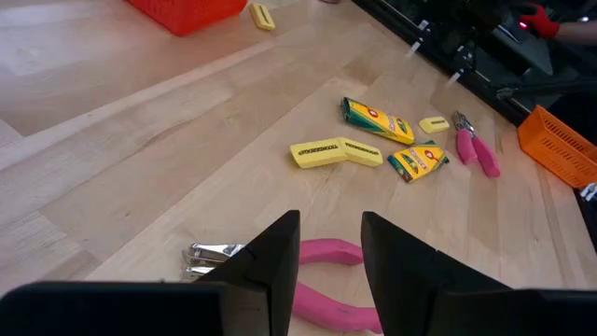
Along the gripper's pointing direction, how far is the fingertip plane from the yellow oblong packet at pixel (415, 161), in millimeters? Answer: 244mm
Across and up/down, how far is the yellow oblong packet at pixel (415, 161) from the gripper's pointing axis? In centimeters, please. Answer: right 12.5cm, down 5.6cm
